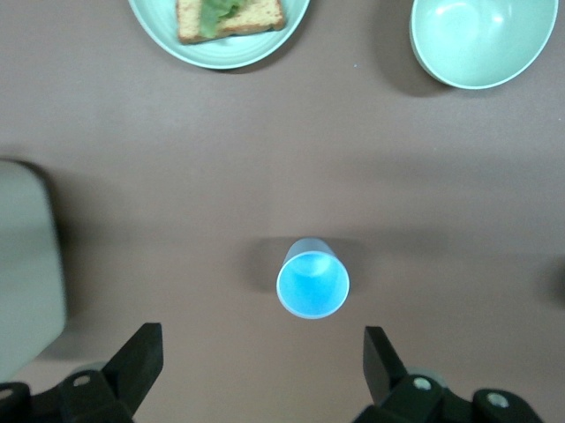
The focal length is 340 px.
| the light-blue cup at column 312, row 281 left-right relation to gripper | right |
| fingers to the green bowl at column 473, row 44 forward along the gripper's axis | 22.6 cm |
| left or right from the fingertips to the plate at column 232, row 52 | left |
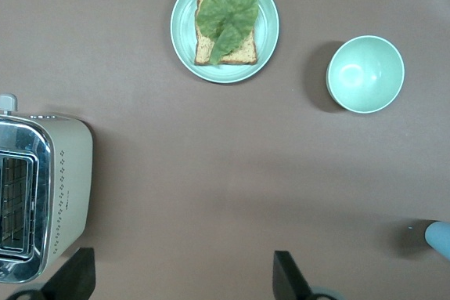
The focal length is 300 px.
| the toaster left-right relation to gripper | left |
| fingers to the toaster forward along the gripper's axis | 26.8 cm |
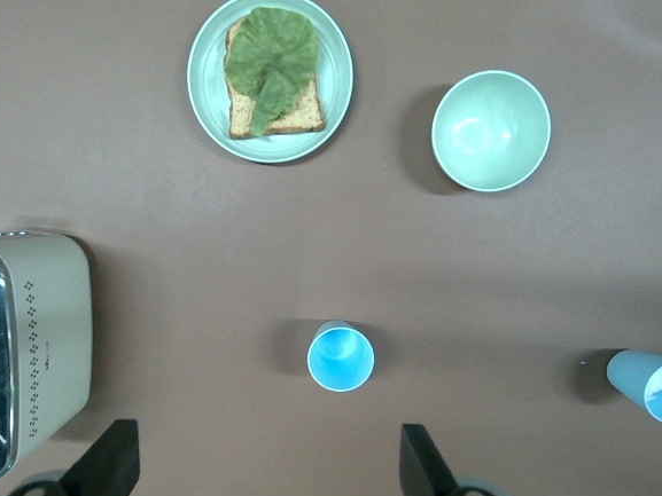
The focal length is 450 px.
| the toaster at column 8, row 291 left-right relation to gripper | left |
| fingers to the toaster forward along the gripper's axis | 26.0 cm |
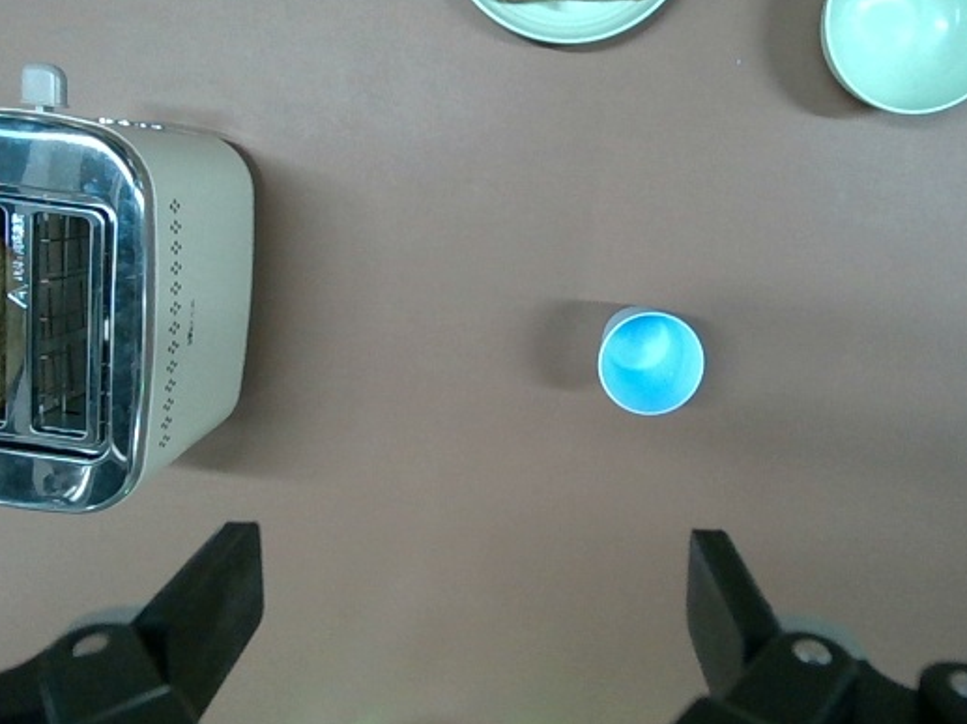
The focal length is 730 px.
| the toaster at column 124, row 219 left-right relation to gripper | left |
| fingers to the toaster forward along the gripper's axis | 27.4 cm |
